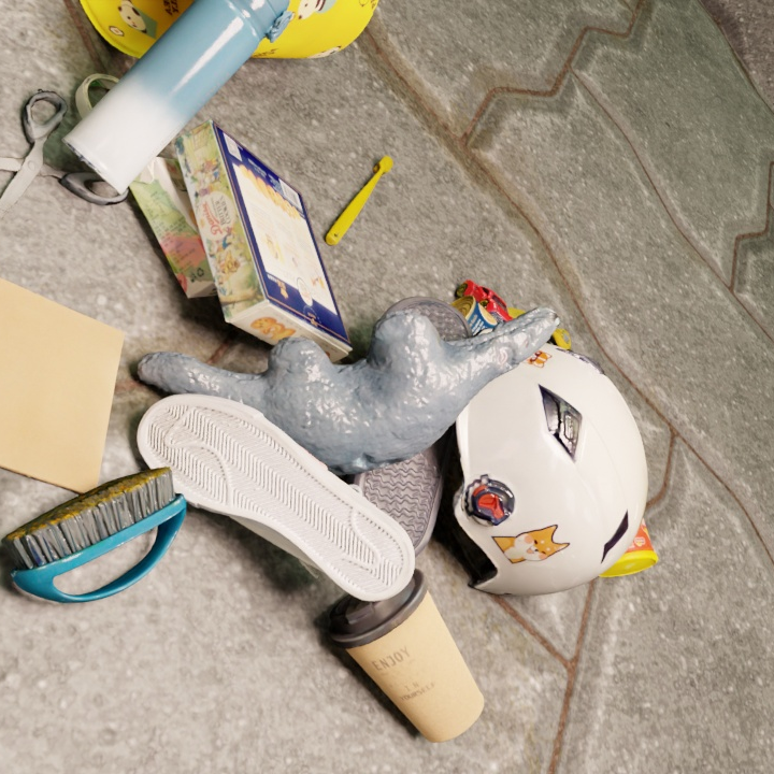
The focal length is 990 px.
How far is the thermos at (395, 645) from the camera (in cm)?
81.7
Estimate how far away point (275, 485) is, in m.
0.734
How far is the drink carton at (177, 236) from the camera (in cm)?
87.9
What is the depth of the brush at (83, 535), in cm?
69.0
